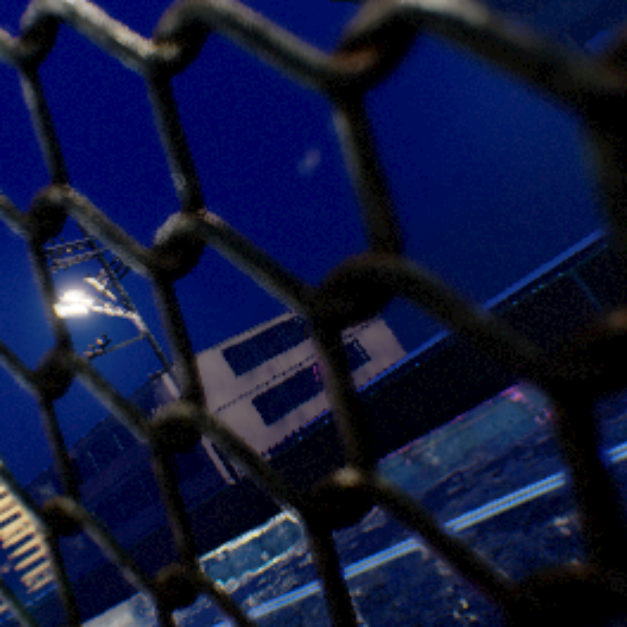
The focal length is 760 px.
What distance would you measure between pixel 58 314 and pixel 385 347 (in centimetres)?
5069

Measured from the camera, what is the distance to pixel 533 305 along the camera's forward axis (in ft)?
50.3

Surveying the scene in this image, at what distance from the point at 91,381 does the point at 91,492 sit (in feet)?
148

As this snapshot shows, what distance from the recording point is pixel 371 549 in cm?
981

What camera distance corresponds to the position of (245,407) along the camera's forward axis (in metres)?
39.5

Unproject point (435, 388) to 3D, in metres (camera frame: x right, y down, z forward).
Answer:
(2.56, 1.55, 16.99)

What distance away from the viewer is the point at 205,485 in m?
37.1

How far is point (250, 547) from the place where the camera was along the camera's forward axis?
1763 centimetres

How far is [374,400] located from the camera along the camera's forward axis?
17.9m

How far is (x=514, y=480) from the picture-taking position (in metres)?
8.69

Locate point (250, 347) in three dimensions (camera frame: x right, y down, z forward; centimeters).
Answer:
(-383, 182, 4359)

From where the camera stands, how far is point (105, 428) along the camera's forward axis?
132ft

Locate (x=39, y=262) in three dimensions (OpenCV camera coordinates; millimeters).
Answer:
(-76, -14, 201)

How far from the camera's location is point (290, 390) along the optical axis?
1733 inches
